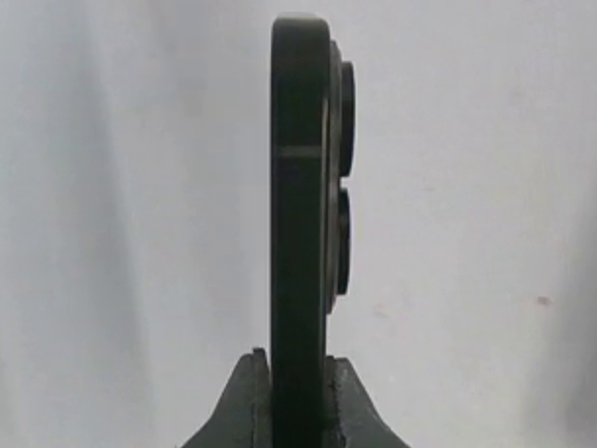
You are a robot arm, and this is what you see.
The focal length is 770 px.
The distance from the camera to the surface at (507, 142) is 317 mm.
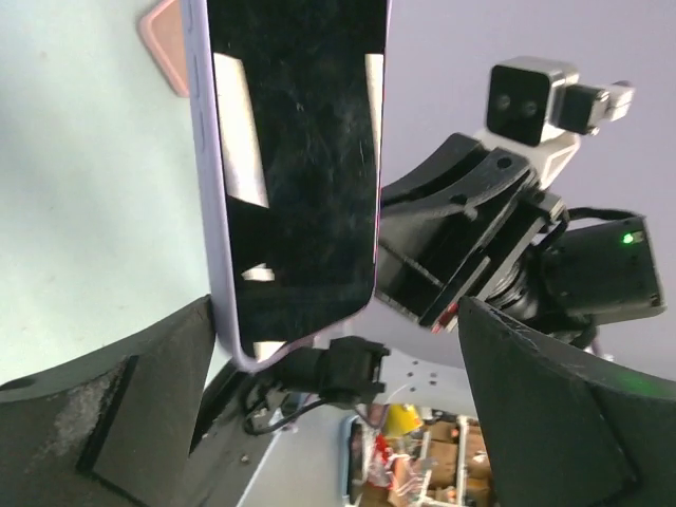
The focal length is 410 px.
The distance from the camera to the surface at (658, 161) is 613 mm.
